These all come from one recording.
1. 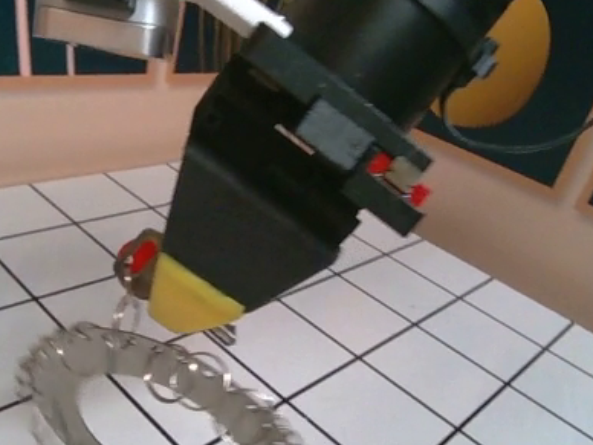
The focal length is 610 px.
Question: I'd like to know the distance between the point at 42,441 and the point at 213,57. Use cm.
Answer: 60.6 cm.

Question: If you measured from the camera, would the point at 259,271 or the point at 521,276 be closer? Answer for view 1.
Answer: The point at 259,271.

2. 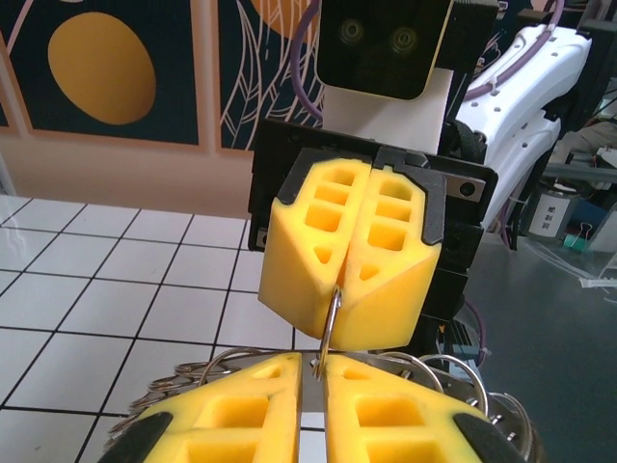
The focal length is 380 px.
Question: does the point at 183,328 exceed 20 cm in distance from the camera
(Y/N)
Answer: Y.

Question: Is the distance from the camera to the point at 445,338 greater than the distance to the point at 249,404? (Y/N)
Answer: Y.

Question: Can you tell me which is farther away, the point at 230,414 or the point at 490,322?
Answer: The point at 490,322.

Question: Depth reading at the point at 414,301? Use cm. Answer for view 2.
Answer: 10.6 cm.

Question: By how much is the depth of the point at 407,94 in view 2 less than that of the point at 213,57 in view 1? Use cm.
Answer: 70.0 cm.

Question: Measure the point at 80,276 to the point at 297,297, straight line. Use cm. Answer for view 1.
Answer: 20.9 cm.

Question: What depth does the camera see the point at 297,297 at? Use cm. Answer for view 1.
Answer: 59.9 cm.

